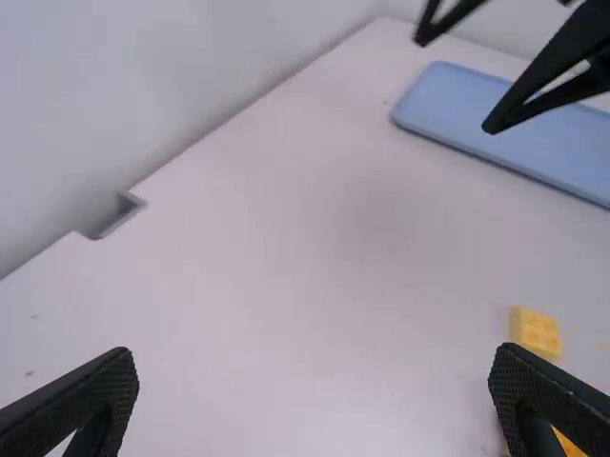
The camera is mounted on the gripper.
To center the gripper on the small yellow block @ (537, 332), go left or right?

right

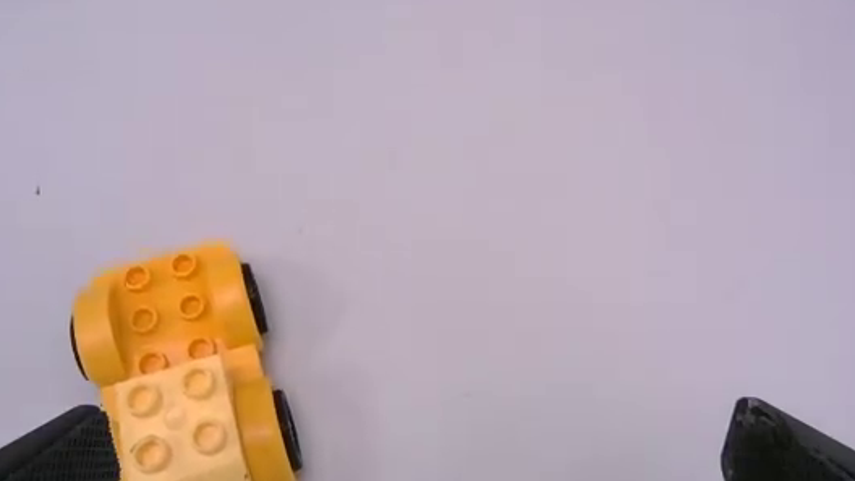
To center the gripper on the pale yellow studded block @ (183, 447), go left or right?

left

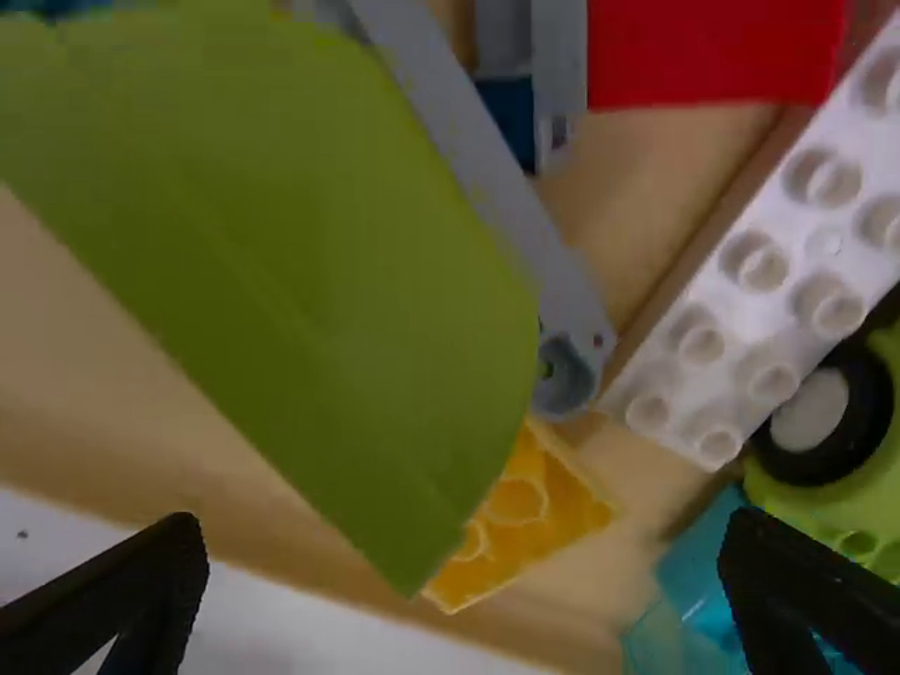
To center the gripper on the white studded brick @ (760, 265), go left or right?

right

